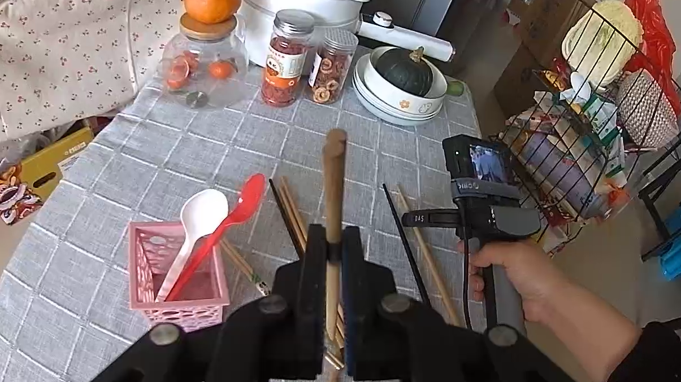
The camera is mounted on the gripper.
Prompt: If the image were flipped top to bottom before planning, on which side, left or right, would the pink lattice holder @ 155,245 appear?
Response: left

Prompt: Where should a highlight box go to cover the pink lattice holder @ 155,245, left or right?
Response: left

